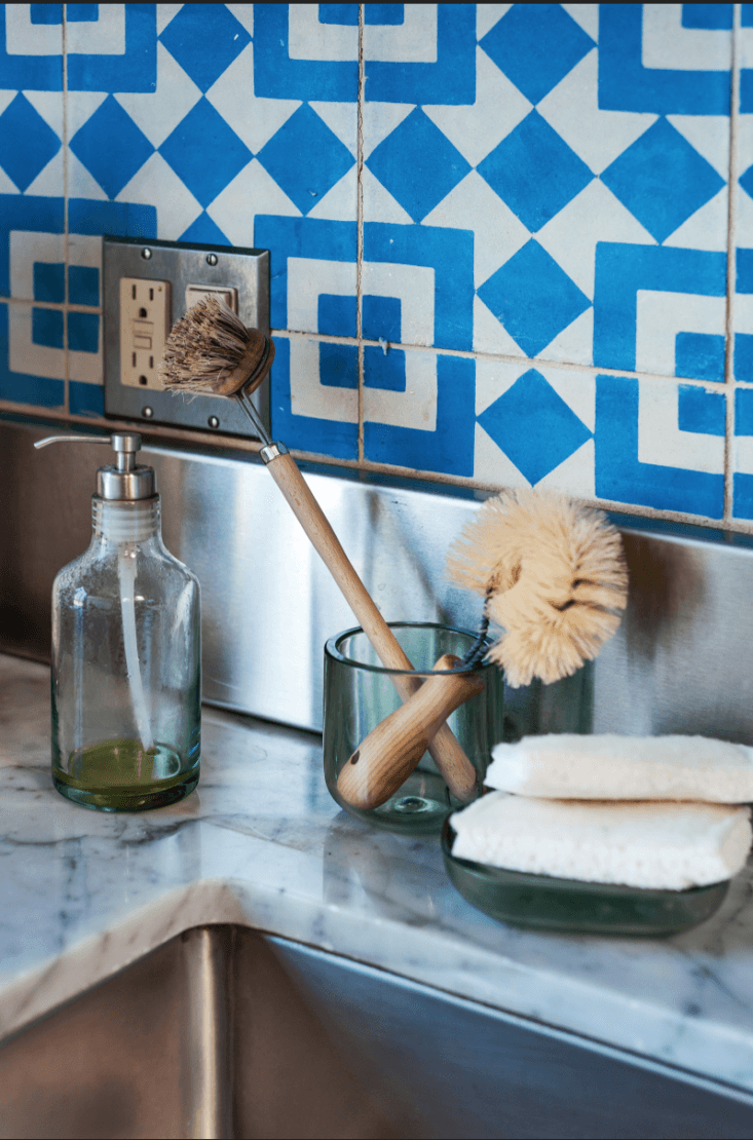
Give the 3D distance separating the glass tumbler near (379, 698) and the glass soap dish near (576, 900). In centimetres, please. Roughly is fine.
That's roughly 16cm.
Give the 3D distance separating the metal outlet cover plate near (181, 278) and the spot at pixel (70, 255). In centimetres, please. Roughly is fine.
That's roughly 10cm.
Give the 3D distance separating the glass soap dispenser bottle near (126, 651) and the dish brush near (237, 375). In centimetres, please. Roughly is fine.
That's roughly 16cm.
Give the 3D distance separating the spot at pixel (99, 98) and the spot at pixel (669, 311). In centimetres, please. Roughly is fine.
That's roughly 40cm.
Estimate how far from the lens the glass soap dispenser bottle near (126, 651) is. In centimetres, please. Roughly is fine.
102cm or so.
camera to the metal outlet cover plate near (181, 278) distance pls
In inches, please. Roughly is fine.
Its depth is about 45in.
